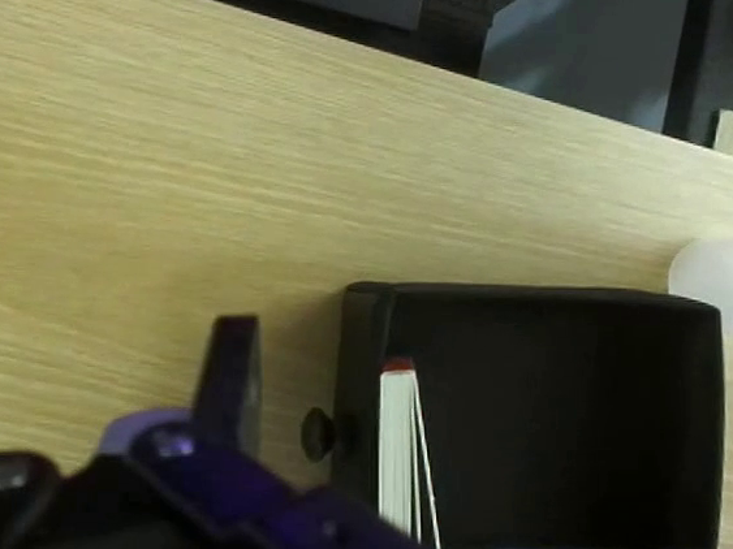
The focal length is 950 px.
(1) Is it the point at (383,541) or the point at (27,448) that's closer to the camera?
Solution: the point at (383,541)
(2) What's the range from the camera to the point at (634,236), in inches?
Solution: approximately 19.9 inches
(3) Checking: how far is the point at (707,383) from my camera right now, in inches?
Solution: approximately 17.7 inches
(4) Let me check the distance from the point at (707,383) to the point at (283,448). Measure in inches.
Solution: approximately 7.9 inches
